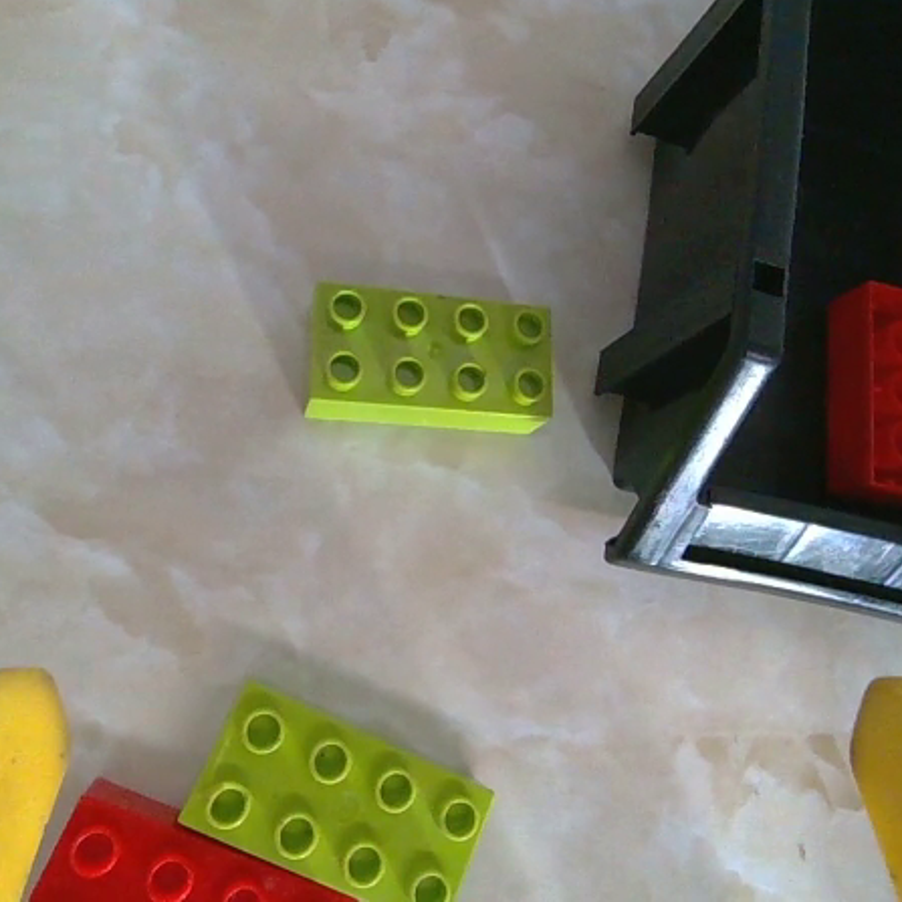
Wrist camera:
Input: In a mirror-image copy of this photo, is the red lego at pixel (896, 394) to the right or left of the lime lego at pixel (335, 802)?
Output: Left.
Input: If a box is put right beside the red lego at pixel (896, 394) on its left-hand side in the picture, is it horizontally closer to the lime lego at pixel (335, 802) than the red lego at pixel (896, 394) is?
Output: Yes.
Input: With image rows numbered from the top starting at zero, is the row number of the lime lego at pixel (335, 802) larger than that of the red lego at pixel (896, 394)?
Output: Yes.
